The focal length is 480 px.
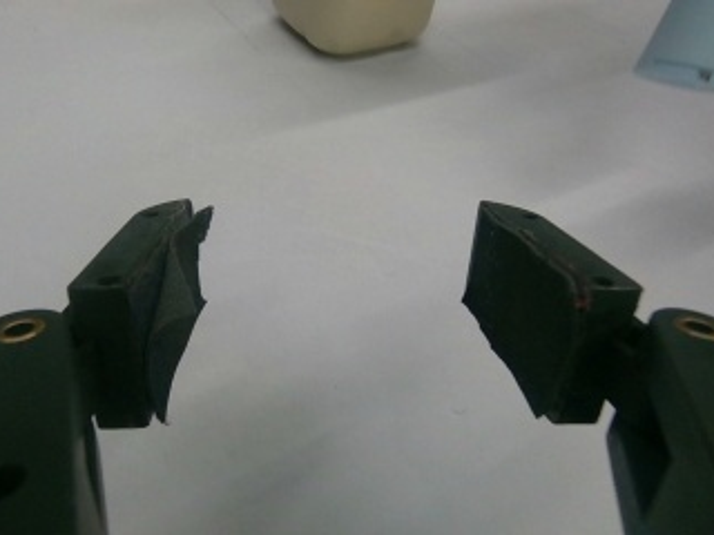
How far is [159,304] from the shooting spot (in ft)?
0.27

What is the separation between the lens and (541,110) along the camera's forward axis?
0.887 feet

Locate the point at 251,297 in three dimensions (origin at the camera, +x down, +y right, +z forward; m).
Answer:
(0.010, -0.036, 0.163)

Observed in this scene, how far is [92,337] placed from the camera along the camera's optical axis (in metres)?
0.07

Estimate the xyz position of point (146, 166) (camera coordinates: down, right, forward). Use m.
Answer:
(-0.044, -0.091, 0.199)

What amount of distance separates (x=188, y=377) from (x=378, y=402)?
2.25 inches

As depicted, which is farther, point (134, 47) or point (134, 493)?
point (134, 47)

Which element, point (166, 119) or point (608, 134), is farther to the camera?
point (608, 134)

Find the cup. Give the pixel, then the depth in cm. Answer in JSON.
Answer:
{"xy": [355, 21], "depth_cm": 26.0}

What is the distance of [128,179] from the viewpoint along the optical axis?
193 millimetres

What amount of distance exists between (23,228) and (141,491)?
0.366ft

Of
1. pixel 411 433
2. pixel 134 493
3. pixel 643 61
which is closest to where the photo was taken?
pixel 134 493

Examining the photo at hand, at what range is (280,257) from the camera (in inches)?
6.95

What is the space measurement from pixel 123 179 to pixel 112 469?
0.12 meters

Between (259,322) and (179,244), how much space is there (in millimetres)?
69

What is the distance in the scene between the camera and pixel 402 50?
297mm

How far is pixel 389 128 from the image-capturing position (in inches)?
9.49

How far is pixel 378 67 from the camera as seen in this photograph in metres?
0.28
